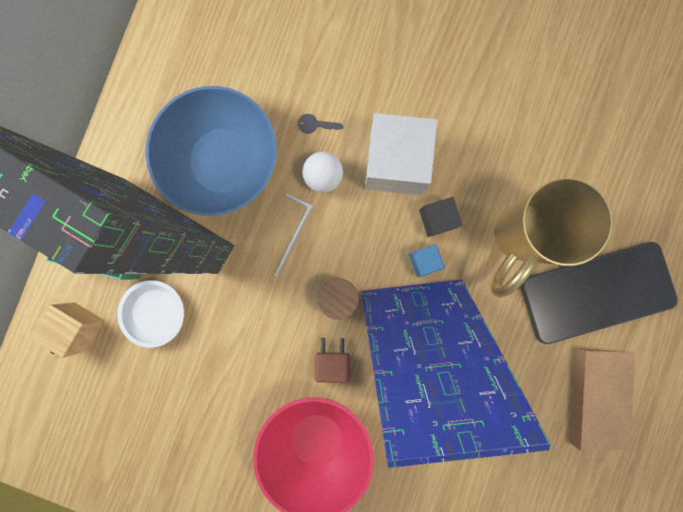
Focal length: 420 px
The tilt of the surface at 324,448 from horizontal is 0 degrees.
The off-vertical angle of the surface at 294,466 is 41 degrees.
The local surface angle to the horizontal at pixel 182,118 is 56 degrees.
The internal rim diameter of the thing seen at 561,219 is 2.7 inches.
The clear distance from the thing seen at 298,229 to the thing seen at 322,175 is 0.7 inches.
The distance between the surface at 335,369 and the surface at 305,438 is 3.1 inches.
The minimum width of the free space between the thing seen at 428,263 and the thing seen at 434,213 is 0.3 inches.
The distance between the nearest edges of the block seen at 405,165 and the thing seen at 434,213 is 0.6 inches.
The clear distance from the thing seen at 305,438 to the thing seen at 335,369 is 0.7 inches.
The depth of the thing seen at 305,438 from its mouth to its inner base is 1.7 inches.
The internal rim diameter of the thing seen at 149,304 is 2.3 inches.
